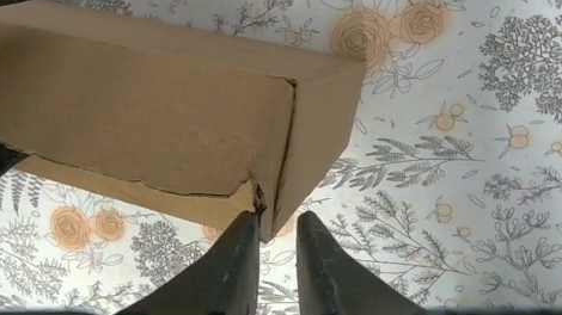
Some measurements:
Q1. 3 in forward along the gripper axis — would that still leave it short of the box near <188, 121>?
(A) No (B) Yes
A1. A

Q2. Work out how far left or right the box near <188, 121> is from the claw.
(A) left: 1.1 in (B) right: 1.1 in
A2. A

